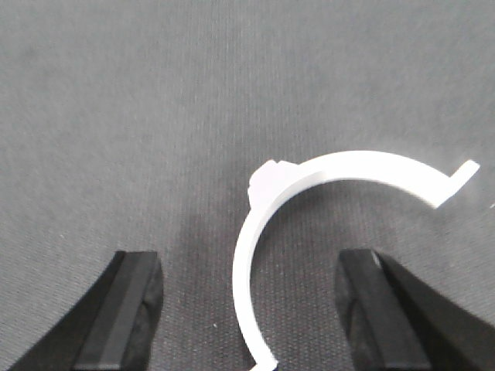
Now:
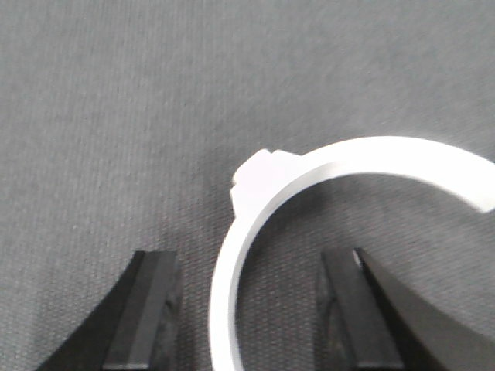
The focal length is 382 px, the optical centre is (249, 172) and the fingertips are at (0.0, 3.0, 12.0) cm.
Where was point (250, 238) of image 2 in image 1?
[260, 228]
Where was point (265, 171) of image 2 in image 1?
[272, 176]
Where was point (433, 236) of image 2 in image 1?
[397, 225]
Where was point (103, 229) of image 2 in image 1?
[152, 219]
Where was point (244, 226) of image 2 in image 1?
[255, 218]
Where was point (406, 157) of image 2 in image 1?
[376, 166]
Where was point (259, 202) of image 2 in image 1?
[268, 200]
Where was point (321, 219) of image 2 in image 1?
[314, 212]
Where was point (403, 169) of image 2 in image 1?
[375, 176]
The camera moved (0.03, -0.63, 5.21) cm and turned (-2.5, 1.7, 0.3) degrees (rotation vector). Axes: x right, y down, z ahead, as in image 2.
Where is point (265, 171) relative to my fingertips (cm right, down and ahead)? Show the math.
In image 1: (272, 176)
Lens distortion: small
Without the rotation = (272, 176) rotated by (2.5, -1.7, -0.3) degrees = (261, 159)
Disparity in y = 159 − 171 = -12 px
Pixels from centre = 159 − 172 = -13 px
Depth = (focal length × move down − pixels from centre × move ahead) / disparity = (382 × (-0.63) − (-13) × 5.21) / (-12) = (-240.66 − (-67.73)) / (-12) = -172.93 / (-12) = 14.4 cm
Right of the camera = (x − centre x) × depth / focal length = (265 − 249) × 14.4 / 382 = 0.6 cm
Down from the camera = (y − centre y) × depth / focal length = (171 − 172) × 14.4 / 382 = 0.0 cm
From the fingertips = (right, down, depth) − fingertips = (0.6, 0.0, 14.4) − (0.0, 3.0, 12.0) = (0.6, -3.0, 2.4) cm
Between the fingers? no
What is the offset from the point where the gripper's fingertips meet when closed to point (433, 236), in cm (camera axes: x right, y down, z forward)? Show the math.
In image 1: (397, 225)
Lens distortion: small
Without the rotation = (397, 225) rotated by (2.5, -1.7, -0.3) degrees = (384, 207)
Disparity in x = 384 − 433 = -49 px
Pixels from centre = 384 − 249 = 135 px
Depth = (focal length × move right − pixels from centre × move ahead) / disparity = (382 × 0.03 − 135 × 5.21) / (-49) = (11.46 − 703.35) / (-49) = -691.89 / (-49) = 14.1 cm
Right of the camera = (x − centre x) × depth / focal length = (433 − 249) × 14.1 / 382 = 6.8 cm
Down from the camera = (y − centre y) × depth / focal length = (236 − 172) × 14.1 / 382 = 2.4 cm
From the fingertips = (right, down, depth) − fingertips = (6.8, 2.4, 14.1) − (0.0, 3.0, 12.0) = (6.8, -0.6, 2.1) cm
Between the fingers? no
